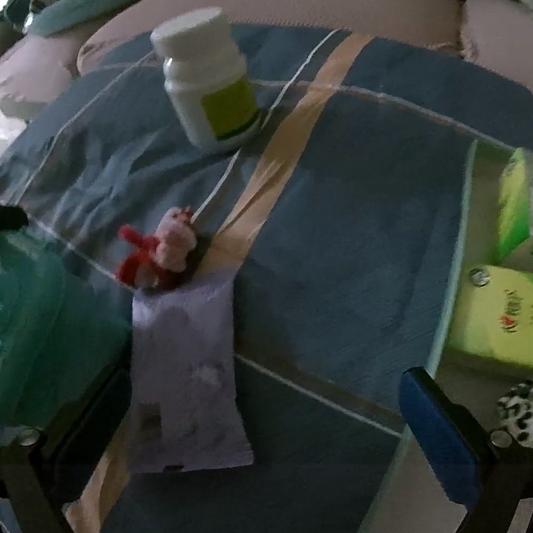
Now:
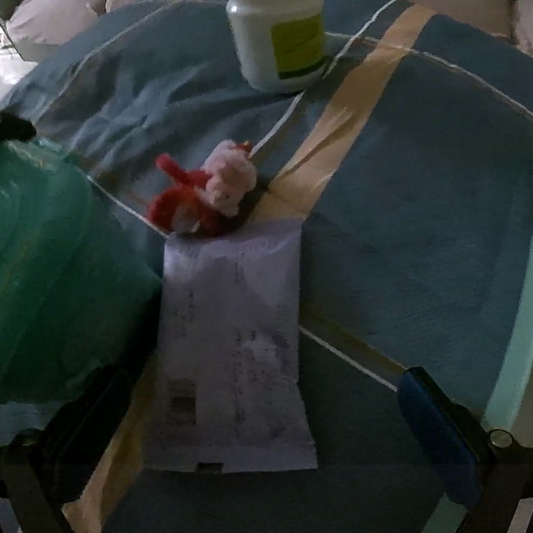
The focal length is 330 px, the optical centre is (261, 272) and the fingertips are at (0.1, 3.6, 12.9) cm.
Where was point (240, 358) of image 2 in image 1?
[191, 384]
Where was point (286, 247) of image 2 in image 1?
[220, 294]
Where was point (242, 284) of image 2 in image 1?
[189, 326]
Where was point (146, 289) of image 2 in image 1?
[120, 336]
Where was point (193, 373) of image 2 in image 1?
[157, 398]
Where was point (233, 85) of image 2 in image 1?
[183, 150]
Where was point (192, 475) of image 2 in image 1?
[162, 475]
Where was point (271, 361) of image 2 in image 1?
[214, 385]
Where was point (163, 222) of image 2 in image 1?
[128, 280]
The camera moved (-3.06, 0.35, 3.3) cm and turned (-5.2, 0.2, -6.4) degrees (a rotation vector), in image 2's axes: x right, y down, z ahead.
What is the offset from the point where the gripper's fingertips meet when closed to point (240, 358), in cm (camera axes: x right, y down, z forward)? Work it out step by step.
In image 1: (191, 384)
Lens distortion: too large to triangulate
Estimated depth: about 11.8 cm
Right of the camera = (x - centre x) * depth / focal length = (240 - 261) * 11.8 / 330 = -0.8 cm
Down from the camera = (y - centre y) * depth / focal length = (358 - 272) * 11.8 / 330 = 3.1 cm
From the fingertips = (right, down, depth) - fingertips = (-0.8, 3.1, 11.8) - (0.1, 3.6, 12.9) = (-0.9, -0.5, -1.1) cm
Between the fingers? yes
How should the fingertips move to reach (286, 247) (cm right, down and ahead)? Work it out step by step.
In image 1: (220, 294)
Lens distortion: small
With the camera's turn undone = (220, 294) rotated by (5.2, -0.2, 6.4) degrees = (218, 259)
Disparity in x = 218 - 286 = -68 px
Pixels from centre = 218 - 261 = -43 px
Depth = (focal length * move right - pixels from centre * move ahead) / disparity = (330 * (-3.06) - (-43) * 3.3) / (-68) = (-1009.8 - (-141.9)) / (-68) = -867.9 / (-68) = 12.8 cm
Right of the camera = (x - centre x) * depth / focal length = (286 - 261) * 12.8 / 330 = 1.0 cm
Down from the camera = (y - centre y) * depth / focal length = (247 - 272) * 12.8 / 330 = -1.0 cm
From the fingertips = (right, down, depth) - fingertips = (1.0, -1.0, 12.8) - (0.1, 3.6, 12.9) = (0.9, -4.6, -0.1) cm
Between the fingers? no
